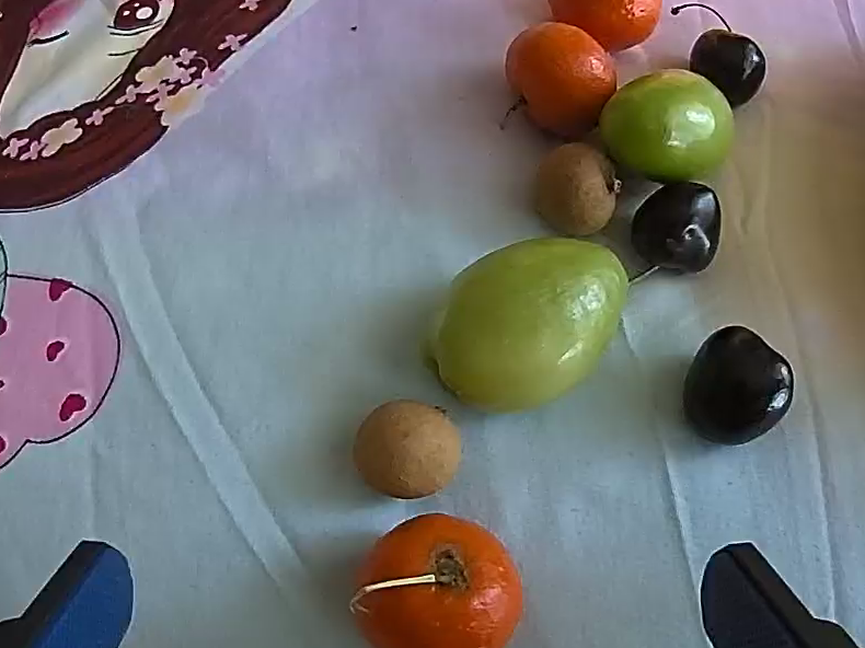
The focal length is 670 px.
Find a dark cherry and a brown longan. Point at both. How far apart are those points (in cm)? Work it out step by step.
Dark cherry: pixel (738, 384), depth: about 15.4 cm
Brown longan: pixel (407, 448), depth: about 15.0 cm
Offset in the image plane: about 8.4 cm
Depth offset = 15.4 - 15.0 = 0.4 cm
Distance = sqrt(offset in the image plane^2 + depth offset^2) = sqrt(8.4^2 + 0.4^2) = 8.4 cm
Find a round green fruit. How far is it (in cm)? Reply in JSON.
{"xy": [667, 125], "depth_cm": 16.8}
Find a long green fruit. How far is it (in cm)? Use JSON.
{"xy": [530, 324], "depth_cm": 15.0}
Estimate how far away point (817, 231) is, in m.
0.190
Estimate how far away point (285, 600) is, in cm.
15.4
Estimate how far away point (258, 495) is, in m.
0.163
